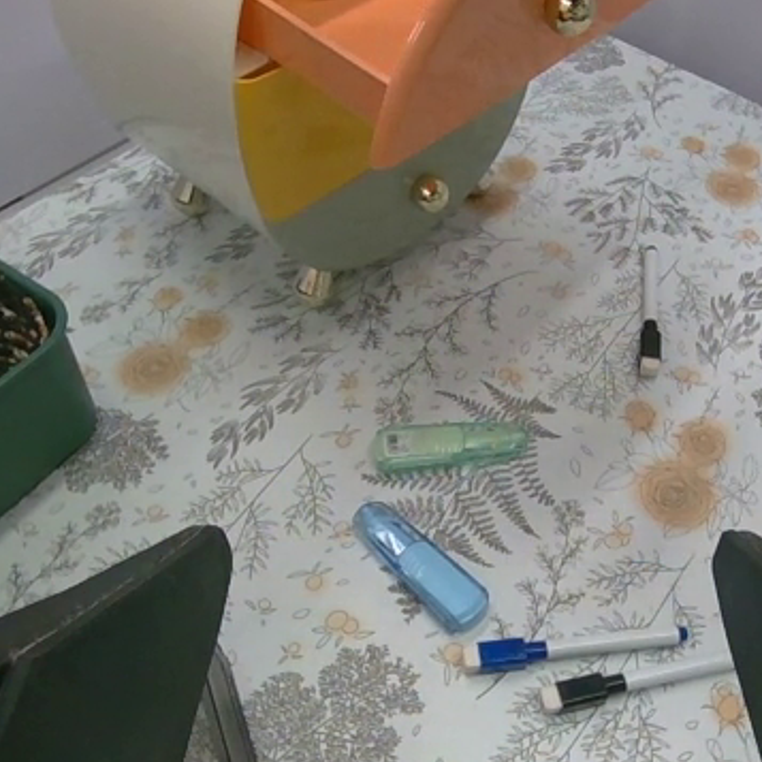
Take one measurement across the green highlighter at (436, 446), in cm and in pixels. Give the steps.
True size ~ 8.7 cm
Edge pixels: (371, 451), (527, 440)
Size in the image = sqrt((527 - 371)**2 + (451 - 440)**2) = 156 px
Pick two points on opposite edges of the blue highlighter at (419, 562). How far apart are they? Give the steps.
True size ~ 8.7 cm
Edge pixels: (362, 505), (479, 622)
Size in the image = sqrt((479 - 362)**2 + (622 - 505)**2) = 165 px
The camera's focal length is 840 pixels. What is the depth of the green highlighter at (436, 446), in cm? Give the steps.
Depth = focal length * true size / size in the image = 840 * 8.7 / 156 = 46.8 cm
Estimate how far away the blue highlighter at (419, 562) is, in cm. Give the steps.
Depth = focal length * true size / size in the image = 840 * 8.7 / 165 = 44.3 cm
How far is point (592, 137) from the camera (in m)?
0.646
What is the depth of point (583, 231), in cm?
58.5
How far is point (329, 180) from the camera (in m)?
0.448
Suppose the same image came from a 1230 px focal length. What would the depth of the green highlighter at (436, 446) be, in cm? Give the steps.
Depth = focal length * true size / size in the image = 1230 * 8.7 / 156 = 68.6 cm
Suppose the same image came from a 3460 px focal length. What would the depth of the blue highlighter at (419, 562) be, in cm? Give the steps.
Depth = focal length * true size / size in the image = 3460 * 8.7 / 165 = 182.4 cm
